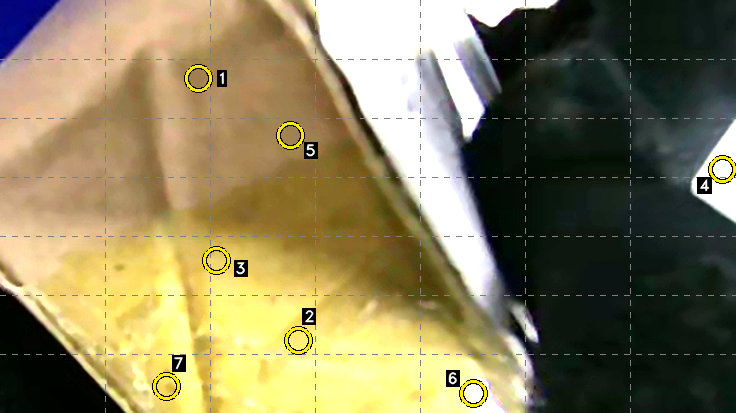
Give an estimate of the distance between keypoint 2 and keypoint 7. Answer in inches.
0.7 inches
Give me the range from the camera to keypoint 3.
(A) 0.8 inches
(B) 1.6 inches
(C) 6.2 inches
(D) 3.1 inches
D
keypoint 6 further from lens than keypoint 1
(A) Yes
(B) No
A
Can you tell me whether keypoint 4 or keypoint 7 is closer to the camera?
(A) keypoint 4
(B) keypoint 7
B
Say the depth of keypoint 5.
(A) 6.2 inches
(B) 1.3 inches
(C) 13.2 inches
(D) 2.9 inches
D
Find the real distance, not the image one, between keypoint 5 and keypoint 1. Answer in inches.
0.4 inches
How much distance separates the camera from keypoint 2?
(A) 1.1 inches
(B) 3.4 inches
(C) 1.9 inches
B
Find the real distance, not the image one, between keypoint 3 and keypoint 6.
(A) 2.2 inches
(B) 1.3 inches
B
